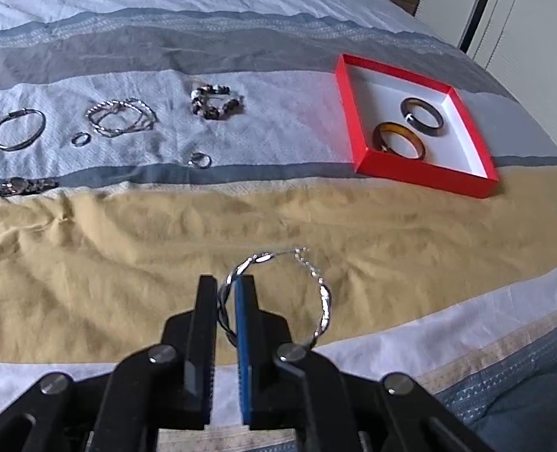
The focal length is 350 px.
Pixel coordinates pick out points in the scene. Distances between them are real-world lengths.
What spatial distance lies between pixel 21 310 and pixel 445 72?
789mm

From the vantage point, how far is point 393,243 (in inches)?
13.04

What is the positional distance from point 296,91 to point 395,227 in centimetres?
23.0

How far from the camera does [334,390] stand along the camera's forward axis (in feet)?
0.230

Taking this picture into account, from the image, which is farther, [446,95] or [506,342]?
[446,95]

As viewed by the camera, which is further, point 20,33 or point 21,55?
point 20,33

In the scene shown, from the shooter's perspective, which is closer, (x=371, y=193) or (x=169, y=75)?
(x=371, y=193)

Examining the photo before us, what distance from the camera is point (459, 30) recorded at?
4.505 ft

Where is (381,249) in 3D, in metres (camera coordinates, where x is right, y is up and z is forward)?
(0.098, -0.023, 0.324)

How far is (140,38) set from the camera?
46.4cm

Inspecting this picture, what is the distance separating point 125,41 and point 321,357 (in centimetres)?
54.4

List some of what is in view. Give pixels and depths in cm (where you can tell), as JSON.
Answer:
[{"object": "open red box", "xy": [352, 118], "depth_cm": 39.8}, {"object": "beaded bracelet", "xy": [215, 104]}, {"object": "amber bangle", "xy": [414, 151]}, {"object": "silver bangle", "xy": [1, 144]}, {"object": "twisted silver hoop earring", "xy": [327, 299]}]

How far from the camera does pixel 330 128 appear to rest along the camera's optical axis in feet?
1.364

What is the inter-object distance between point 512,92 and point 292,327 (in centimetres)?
151.6

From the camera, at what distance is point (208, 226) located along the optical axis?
0.293m

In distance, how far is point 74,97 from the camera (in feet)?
1.174

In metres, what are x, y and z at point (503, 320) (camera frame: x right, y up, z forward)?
(0.235, -0.101, 0.299)

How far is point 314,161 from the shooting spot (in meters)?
0.378
